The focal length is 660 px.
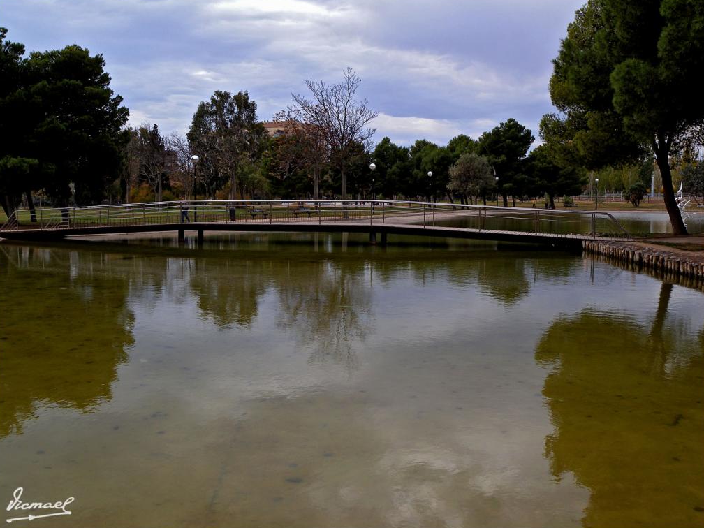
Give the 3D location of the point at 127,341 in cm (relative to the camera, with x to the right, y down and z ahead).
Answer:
(-346, 120, 1013)

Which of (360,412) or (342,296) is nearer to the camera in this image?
(360,412)

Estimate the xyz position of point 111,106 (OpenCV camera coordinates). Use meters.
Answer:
(-14.77, -9.67, 40.27)

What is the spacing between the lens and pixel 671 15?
20507 millimetres

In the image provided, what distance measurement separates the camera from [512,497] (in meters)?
5.05

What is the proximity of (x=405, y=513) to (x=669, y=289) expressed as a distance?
12.9 m

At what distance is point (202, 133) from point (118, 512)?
7274 centimetres

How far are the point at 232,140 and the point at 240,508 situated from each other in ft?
202

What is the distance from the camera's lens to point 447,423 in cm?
655

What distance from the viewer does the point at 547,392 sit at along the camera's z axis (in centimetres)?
759

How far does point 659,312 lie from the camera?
12.6 metres

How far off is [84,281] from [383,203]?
49.2ft

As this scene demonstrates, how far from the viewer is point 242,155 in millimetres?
67550

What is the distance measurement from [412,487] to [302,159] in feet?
146

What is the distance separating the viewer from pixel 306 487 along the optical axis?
16.9 feet

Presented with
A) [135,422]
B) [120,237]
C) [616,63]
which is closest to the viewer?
[135,422]

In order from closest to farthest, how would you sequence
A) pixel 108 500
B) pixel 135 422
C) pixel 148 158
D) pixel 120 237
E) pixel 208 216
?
pixel 108 500
pixel 135 422
pixel 120 237
pixel 208 216
pixel 148 158

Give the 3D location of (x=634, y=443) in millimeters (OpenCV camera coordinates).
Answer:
(2622, 1663, 6096)

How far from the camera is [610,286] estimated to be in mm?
16110

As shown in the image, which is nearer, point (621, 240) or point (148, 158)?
point (621, 240)

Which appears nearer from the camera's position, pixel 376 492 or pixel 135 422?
pixel 376 492

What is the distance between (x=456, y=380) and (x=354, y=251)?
18606mm

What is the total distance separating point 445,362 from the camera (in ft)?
29.2
